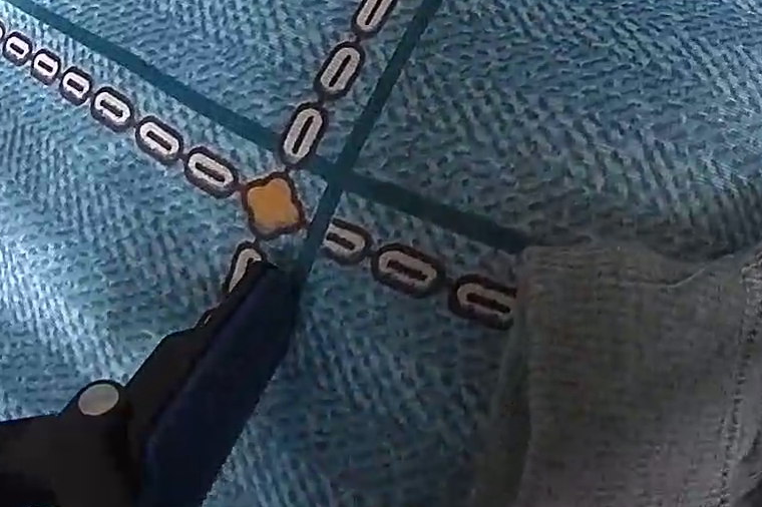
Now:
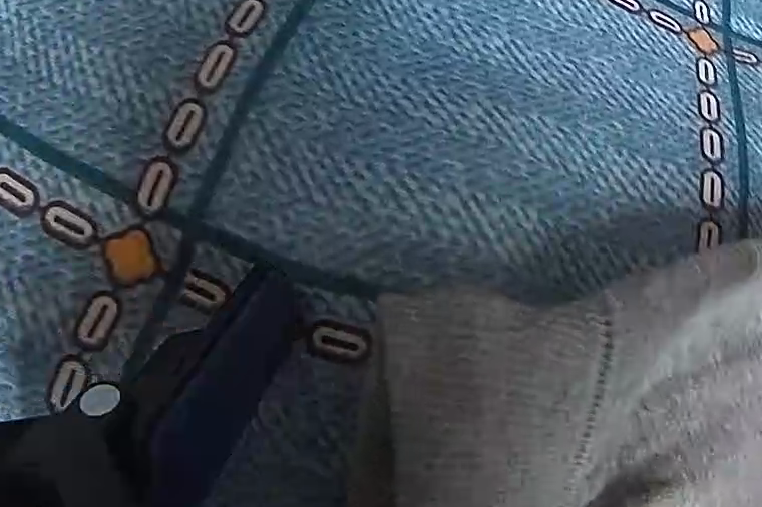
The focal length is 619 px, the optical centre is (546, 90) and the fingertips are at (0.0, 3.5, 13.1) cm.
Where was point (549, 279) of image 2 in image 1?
[741, 249]
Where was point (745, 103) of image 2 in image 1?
out of view
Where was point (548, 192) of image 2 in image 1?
[747, 142]
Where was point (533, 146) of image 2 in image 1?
[735, 84]
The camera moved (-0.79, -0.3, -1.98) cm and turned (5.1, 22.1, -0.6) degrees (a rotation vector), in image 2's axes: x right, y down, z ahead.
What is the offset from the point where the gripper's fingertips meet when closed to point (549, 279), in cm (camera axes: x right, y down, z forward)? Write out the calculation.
Same point in image 1: (741, 249)
Lens distortion: too large to triangulate
Depth by eye ≈ 13.6 cm
Right of the camera ≈ 0.1 cm
Down from the camera ≈ 4.3 cm
From the fingertips = (right, down, depth) − fingertips = (0.1, 4.3, 13.6) − (0.0, 3.5, 13.1) = (0.1, 0.8, 0.5) cm
Would the fingertips close on that exact spot? yes
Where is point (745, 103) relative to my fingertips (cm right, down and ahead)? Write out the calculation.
Same point in image 1: out of view, so can't triangulate
Depth by eye ≈ 19.9 cm
Right of the camera ≈ 6.6 cm
Down from the camera ≈ 0.4 cm
From the fingertips = (right, down, depth) − fingertips = (6.6, 0.4, 19.9) − (0.0, 3.5, 13.1) = (6.6, -3.1, 6.8) cm
Would the fingertips close on that exact spot? no
